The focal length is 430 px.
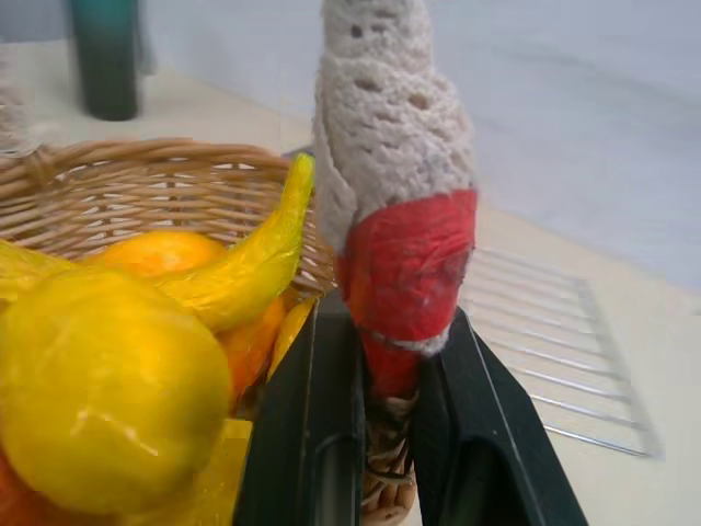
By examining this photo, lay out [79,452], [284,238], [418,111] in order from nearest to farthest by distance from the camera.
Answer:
1. [418,111]
2. [79,452]
3. [284,238]

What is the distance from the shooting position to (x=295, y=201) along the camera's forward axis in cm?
16.6

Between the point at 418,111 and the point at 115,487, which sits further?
the point at 115,487

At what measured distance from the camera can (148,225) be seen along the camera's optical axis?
0.766 feet

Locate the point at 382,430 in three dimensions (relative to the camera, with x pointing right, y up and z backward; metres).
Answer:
(0.006, -0.027, -0.071)

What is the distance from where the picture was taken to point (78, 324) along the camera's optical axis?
92mm

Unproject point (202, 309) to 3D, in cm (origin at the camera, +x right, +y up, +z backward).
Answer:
(-4.6, -1.5, -13.8)

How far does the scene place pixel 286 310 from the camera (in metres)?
0.206

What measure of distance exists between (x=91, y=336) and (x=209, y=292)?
2.01 inches

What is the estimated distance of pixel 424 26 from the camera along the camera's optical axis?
6.1cm

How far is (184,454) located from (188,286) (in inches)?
2.38

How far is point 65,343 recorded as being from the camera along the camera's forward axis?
0.295 feet

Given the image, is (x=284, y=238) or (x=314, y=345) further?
(x=284, y=238)

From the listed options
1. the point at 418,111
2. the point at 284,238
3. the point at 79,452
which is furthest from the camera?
the point at 284,238

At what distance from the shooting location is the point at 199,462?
9.7cm

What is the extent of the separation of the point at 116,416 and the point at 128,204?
0.172 metres

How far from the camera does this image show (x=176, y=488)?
9.4cm

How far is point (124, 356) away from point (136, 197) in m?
0.166

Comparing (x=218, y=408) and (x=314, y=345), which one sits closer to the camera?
(x=314, y=345)

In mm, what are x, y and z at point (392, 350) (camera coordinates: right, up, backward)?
(7, -13, -63)

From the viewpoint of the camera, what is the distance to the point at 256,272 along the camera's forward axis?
0.149 metres

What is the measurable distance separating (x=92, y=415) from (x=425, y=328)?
0.071 m
